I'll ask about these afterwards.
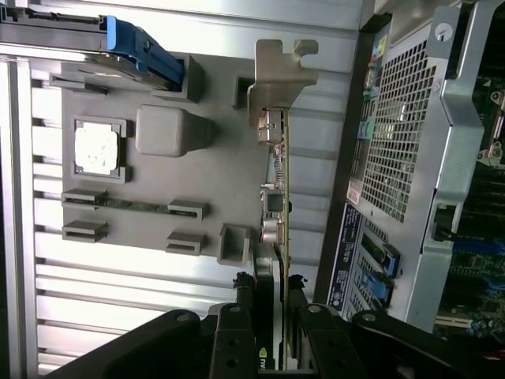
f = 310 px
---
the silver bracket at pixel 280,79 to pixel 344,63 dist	0.22 m.
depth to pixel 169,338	0.09 m.
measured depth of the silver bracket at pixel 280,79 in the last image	0.12 m.
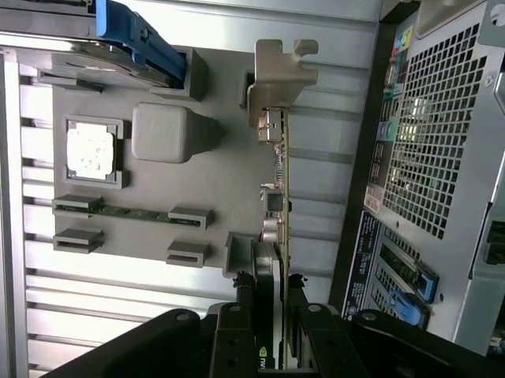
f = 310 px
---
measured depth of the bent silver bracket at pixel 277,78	0.12 m.
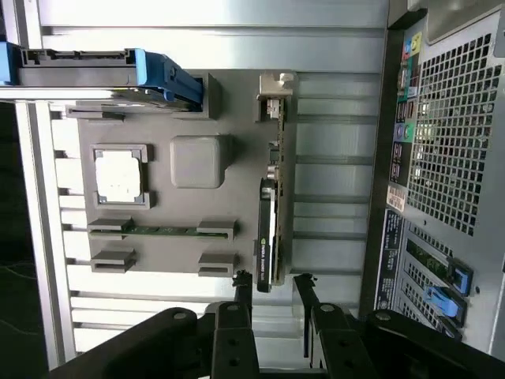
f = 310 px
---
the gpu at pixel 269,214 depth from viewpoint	0.24 m.
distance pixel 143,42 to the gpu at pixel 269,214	0.21 m.
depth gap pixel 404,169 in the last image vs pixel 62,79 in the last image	0.10 m.
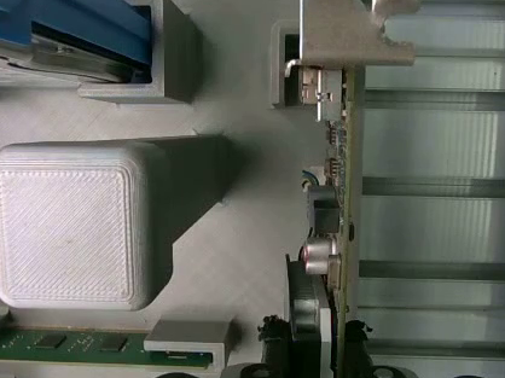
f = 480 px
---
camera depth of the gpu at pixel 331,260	0.14 m.
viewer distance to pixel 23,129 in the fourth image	0.22 m.
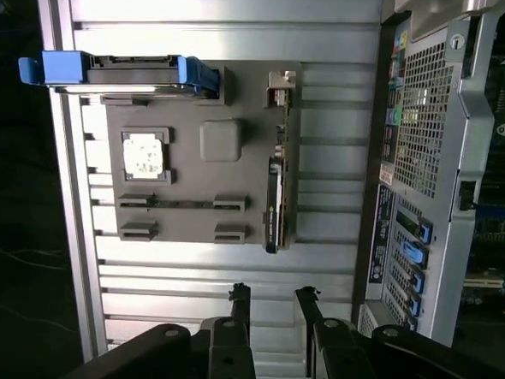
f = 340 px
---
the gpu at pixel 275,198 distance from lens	0.31 m.
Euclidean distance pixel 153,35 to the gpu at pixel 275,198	0.22 m.
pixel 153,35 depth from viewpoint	0.37 m.
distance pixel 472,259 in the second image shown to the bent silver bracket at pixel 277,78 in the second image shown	0.12 m.
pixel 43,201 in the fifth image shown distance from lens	1.32 m.
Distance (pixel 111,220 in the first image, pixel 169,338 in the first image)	0.29 m.
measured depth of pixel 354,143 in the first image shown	0.30 m.
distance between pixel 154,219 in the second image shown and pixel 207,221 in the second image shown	0.05 m.
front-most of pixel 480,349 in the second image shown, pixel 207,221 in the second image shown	Pixel 480,349 in the second image shown.
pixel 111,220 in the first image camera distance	0.34 m.
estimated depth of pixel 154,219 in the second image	0.29 m.
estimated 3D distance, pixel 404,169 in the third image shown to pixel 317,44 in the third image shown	0.14 m.
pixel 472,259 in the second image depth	0.14 m.
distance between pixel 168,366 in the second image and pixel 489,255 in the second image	0.14 m.
